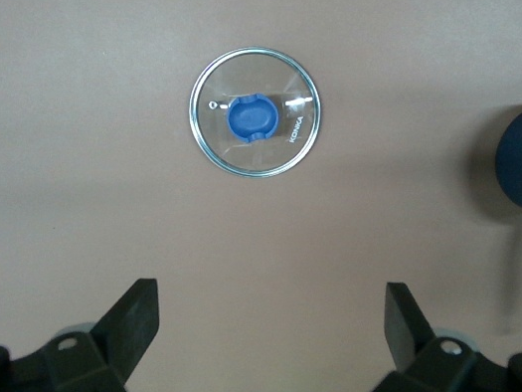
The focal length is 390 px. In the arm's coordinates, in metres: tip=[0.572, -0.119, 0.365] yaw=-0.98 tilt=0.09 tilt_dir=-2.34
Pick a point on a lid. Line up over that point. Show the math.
Lid: at (255, 111)
Going straight down, the gripper lands at: (283, 156)
Error right in the picture ~ -0.032 m
Error up in the picture ~ 0.066 m
Picture right, in the arm's axes = (cos(yaw), sin(yaw)) = (cos(-0.98), sin(-0.98)) = (0.557, -0.830)
Picture up, in the arm's axes = (-sin(yaw), cos(yaw)) = (0.830, 0.557)
Move = error right * picture right + error up * picture up = -0.032 * (0.557, -0.830) + 0.066 * (0.830, 0.557) = (0.037, 0.063) m
New position = tip + move = (0.572, -0.119) + (0.037, 0.063) = (0.609, -0.056) m
Length of the move = sqrt(0.037**2 + 0.063**2) = 0.073 m
Lined up to begin with (within 0.02 m)? 0.073 >= 0.02, so no
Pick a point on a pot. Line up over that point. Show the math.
Pot: at (519, 165)
Going straight down, the gripper lands at: (283, 156)
Error right in the picture ~ 0.296 m
Error up in the picture ~ -0.009 m
Picture right, in the arm's axes = (cos(yaw), sin(yaw)) = (cos(-0.98), sin(-0.98)) = (0.557, -0.830)
Picture up, in the arm's axes = (-sin(yaw), cos(yaw)) = (0.830, 0.557)
Move = error right * picture right + error up * picture up = 0.296 * (0.557, -0.830) + (-0.009) * (0.830, 0.557) = (0.157, -0.251) m
New position = tip + move = (0.572, -0.119) + (0.157, -0.251) = (0.729, -0.370) m
Length of the move = sqrt(0.157**2 + (-0.251)**2) = 0.296 m
Lined up to begin with (within 0.02 m)? 0.296 >= 0.02, so no
